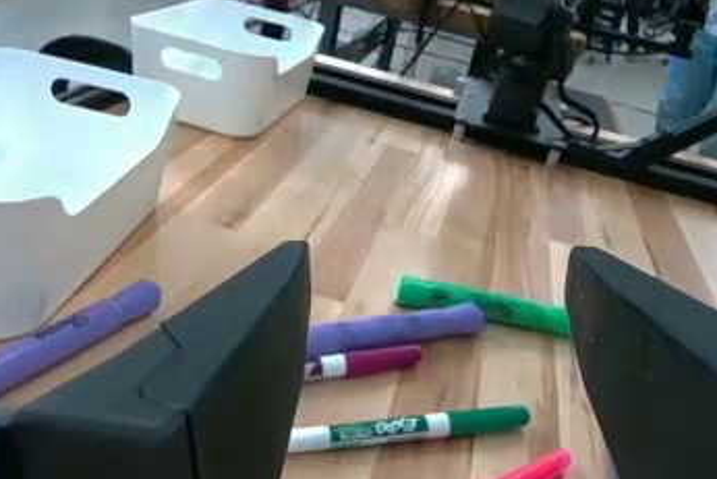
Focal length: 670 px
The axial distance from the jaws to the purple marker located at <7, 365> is six inches.
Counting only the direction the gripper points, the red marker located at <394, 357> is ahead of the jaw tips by eight inches.
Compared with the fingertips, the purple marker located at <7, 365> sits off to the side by seven inches left.
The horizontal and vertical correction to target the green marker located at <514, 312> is three inches right and seven inches down.
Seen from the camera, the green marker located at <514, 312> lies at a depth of seventeen inches.
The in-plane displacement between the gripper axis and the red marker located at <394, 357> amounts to zero inches left and seven inches down.
